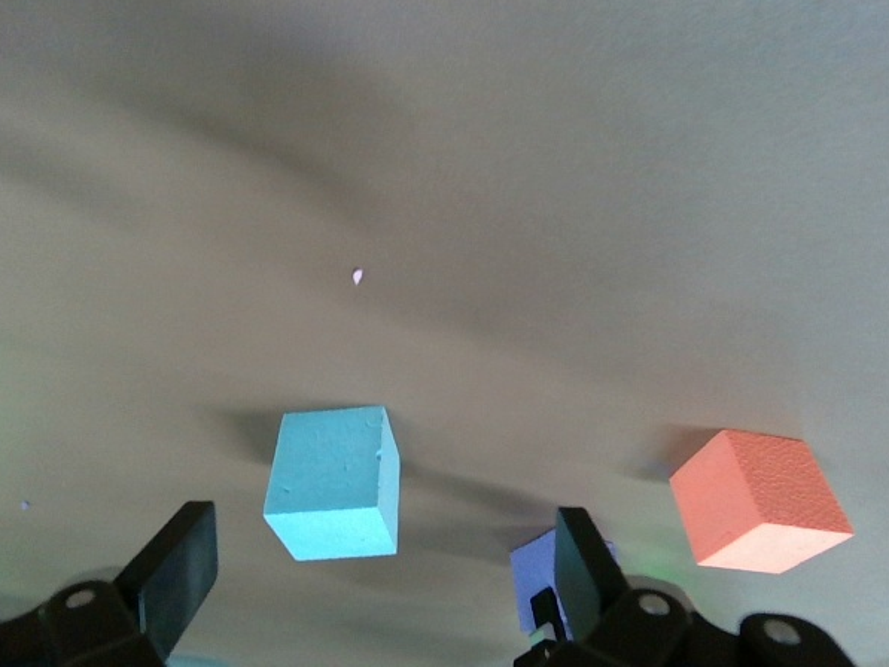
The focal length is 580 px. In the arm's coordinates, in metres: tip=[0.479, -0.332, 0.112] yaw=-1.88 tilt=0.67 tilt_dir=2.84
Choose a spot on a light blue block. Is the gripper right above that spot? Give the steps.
Light blue block: at (334, 483)
Where the gripper would land: (394, 267)
Error right in the picture ≈ -0.035 m
Error up in the picture ≈ -0.106 m
Picture right, in the arm's axes = (cos(yaw), sin(yaw)) = (cos(-1.88), sin(-1.88)) = (-0.304, -0.953)
Picture up, in the arm's axes = (-sin(yaw), cos(yaw)) = (0.953, -0.304)
Move = error right · picture right + error up · picture up = -0.035 · (-0.304, -0.953) + (-0.106) · (0.953, -0.304) = (-0.090, 0.066) m
Target = tip + move = (0.479, -0.332) + (-0.090, 0.066) = (0.389, -0.266) m
Distance to move = √((-0.090)² + 0.066²) = 0.112 m
Lined up (within 0.02 m)? 0.112 ≥ 0.02, so no
